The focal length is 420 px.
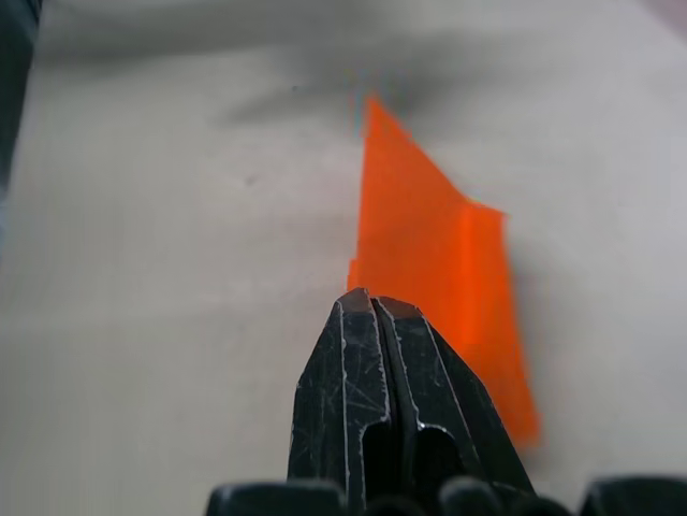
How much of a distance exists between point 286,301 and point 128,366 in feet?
0.20

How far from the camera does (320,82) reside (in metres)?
0.22

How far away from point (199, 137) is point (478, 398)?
181 mm

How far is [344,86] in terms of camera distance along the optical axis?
21.4 cm

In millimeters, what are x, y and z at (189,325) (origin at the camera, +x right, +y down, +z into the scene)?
(-57, 26, 154)

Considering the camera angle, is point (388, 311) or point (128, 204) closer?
point (388, 311)

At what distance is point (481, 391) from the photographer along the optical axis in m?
0.07

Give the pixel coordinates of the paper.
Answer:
[429,243]

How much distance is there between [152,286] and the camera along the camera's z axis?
16.2cm

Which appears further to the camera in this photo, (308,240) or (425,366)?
(308,240)

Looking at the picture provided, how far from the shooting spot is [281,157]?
194 mm

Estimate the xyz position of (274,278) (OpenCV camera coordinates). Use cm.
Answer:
(-2.7, 0.9, 16.3)

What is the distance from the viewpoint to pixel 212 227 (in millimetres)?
176

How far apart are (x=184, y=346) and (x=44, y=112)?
153 millimetres

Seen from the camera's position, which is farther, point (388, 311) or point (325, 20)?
point (325, 20)

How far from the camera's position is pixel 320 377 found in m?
0.07

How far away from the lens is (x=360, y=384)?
0.06 m

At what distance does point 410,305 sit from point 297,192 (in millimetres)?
112
